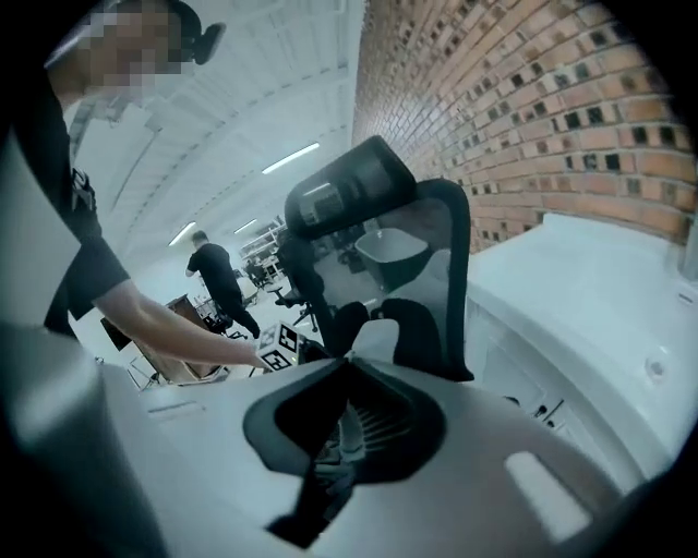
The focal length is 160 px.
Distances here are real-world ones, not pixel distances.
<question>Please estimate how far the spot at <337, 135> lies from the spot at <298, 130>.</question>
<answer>3.4 feet.</answer>
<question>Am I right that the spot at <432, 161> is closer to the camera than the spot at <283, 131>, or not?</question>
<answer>Yep.</answer>
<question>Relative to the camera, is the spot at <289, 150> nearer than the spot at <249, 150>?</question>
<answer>Nope.</answer>
